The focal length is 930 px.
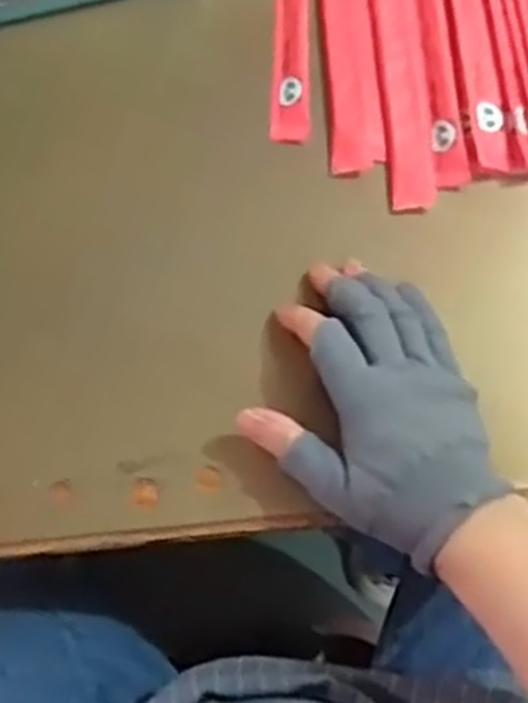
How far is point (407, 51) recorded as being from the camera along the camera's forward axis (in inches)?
22.16

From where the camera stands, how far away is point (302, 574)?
0.882 metres

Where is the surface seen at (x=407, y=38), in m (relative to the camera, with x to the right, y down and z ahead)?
(0.090, -0.196, 0.566)

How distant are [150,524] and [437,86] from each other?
0.306 metres

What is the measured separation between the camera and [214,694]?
500 millimetres

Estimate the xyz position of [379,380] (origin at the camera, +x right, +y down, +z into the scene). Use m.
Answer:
(0.057, 0.013, 0.475)

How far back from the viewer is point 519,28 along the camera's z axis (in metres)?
0.559

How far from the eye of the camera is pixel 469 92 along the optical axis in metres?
0.551

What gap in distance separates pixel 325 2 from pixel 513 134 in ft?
0.476

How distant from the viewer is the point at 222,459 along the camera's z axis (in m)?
0.509

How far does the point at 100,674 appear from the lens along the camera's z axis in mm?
568

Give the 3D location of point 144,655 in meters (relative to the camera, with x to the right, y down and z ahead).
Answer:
(-0.075, 0.187, 0.606)

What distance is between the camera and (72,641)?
57.3cm

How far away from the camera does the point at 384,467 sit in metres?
0.461

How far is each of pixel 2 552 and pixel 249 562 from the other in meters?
0.391

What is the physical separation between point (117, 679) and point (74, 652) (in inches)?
1.19
